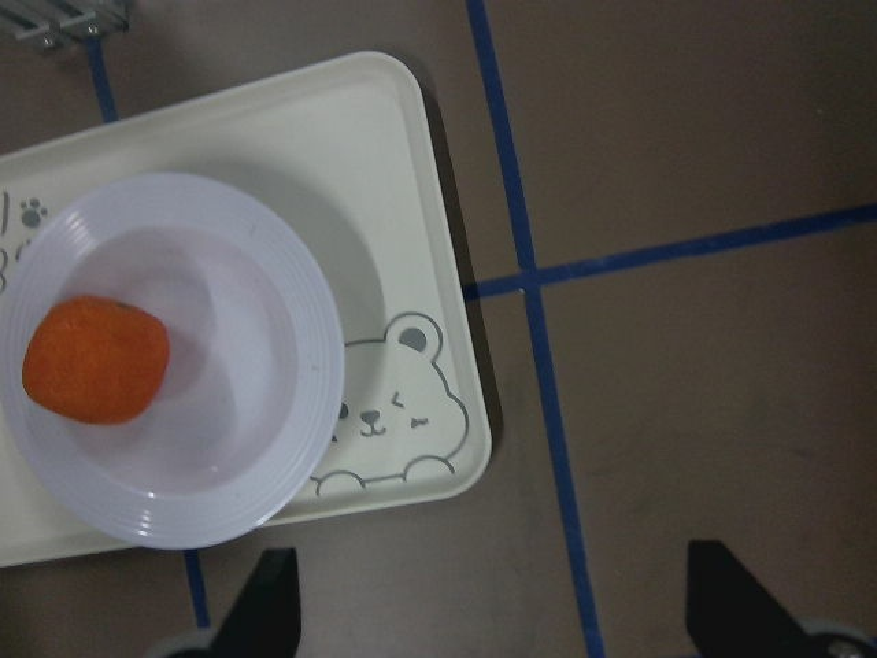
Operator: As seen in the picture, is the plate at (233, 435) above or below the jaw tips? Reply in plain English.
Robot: The plate at (233, 435) appears above the jaw tips in the picture.
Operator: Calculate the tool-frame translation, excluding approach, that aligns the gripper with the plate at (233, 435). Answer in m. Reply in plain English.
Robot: To center the plate at (233, 435) on the tool axis, the gripper moves 0.144 metres left and 0.036 metres down.
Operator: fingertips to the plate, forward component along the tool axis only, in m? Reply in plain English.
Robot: Measured along the approach axis, the fingertips are short of the plate by 0.241 metres.
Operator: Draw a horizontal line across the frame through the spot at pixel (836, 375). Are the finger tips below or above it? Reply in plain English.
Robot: The finger tips appear below the spot at pixel (836, 375) in the frame.
